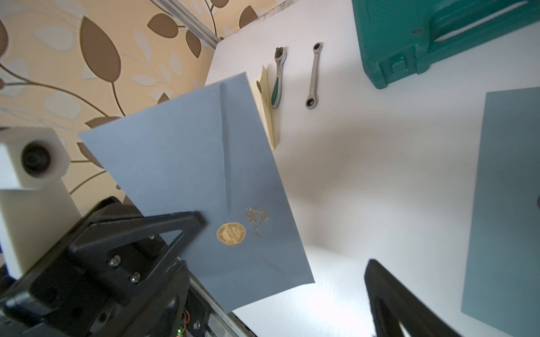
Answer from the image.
Estimate the sideways and vertical offset of the spanner at pixel (312, 98) from the gripper's line of sight. No need to be exact.
3 in to the right; 1 in up
Estimate the sideways and vertical offset of the green case at pixel (402, 28) from the gripper's line of sight. No need to be exact.
6 in to the right; 5 in up
Along the gripper's pointing direction, how far is the fingertip plane from the spanner at pixel (312, 98)? No need to be exact.
12 in
In a straight line, how far is the grey sheet at pixel (186, 155) from the fingertips? No need to be exact.
4 in
